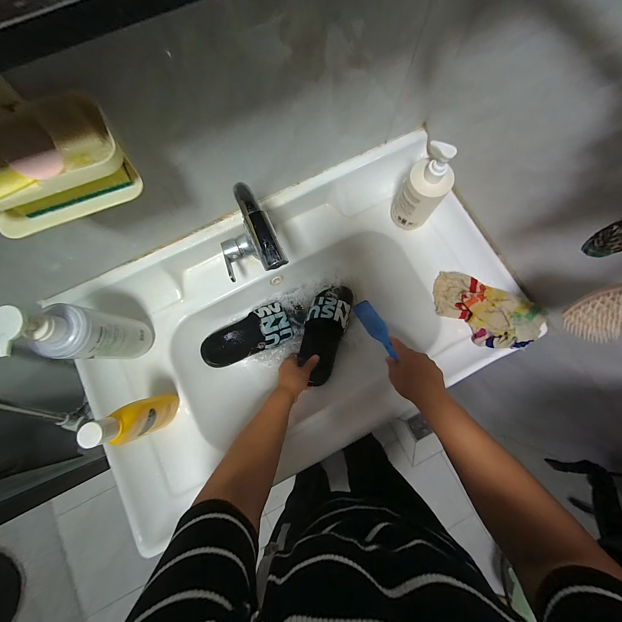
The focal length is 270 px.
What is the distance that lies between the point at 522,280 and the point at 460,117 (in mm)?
324

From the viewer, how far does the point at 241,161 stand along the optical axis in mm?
422

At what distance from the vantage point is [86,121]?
0.236 meters

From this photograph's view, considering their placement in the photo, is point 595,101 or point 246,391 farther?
point 246,391

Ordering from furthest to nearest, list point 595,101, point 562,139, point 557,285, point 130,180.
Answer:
point 557,285
point 562,139
point 595,101
point 130,180

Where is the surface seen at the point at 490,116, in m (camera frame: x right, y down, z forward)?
(0.297, -0.321, 0.443)

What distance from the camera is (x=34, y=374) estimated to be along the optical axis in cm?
84.9

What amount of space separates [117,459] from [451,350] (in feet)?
2.163

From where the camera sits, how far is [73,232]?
0.396 meters

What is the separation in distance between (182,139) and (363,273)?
43.5cm

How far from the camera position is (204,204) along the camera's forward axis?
471 millimetres

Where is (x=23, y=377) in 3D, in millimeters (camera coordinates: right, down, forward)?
(-872, 202, 812)

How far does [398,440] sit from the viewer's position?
121.5 cm

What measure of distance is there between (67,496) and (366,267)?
177.4cm

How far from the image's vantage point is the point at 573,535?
0.906 feet

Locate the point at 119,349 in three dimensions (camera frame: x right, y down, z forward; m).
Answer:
(-0.324, 0.065, 0.453)

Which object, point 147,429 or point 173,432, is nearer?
point 147,429

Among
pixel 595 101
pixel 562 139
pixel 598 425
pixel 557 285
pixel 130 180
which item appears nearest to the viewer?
pixel 130 180

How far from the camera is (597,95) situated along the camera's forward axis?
31.8 cm

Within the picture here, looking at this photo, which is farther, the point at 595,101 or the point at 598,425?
the point at 598,425

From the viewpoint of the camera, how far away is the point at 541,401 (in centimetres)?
63.1

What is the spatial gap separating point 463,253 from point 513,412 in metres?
0.494

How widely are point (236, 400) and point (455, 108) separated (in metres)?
0.704
